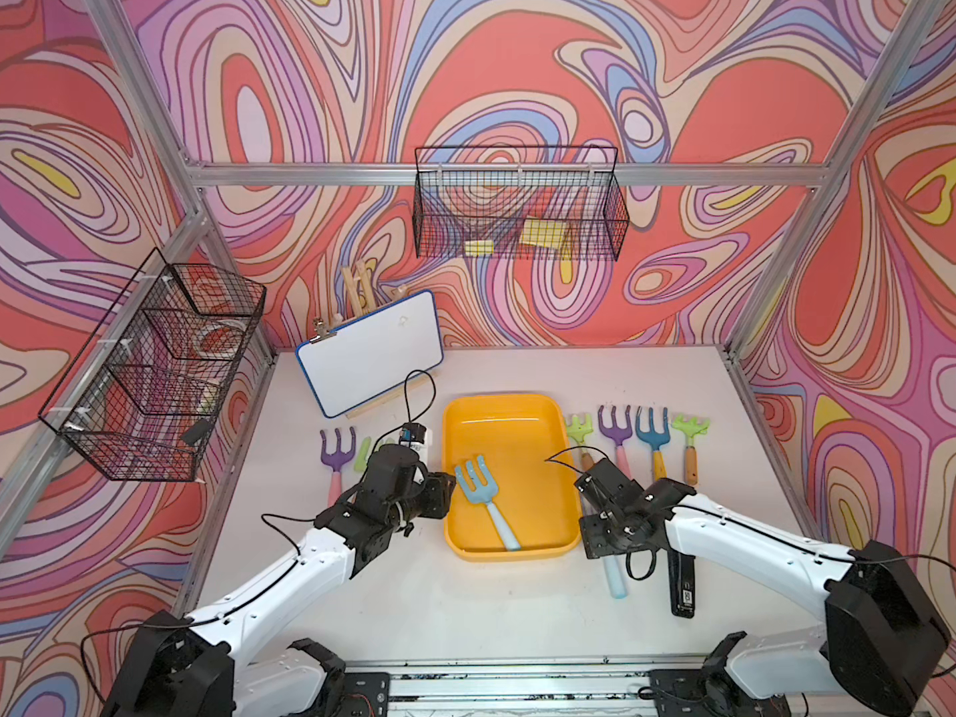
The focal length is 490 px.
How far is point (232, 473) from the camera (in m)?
1.064
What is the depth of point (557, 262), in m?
1.091
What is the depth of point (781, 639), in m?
0.582
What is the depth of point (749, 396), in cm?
119.0
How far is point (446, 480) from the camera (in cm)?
77.8
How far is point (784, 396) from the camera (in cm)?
107.6
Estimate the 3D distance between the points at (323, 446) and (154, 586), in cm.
37.6
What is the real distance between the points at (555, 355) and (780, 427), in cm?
53.1
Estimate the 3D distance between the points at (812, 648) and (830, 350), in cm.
62.8
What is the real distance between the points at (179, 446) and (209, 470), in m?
0.304
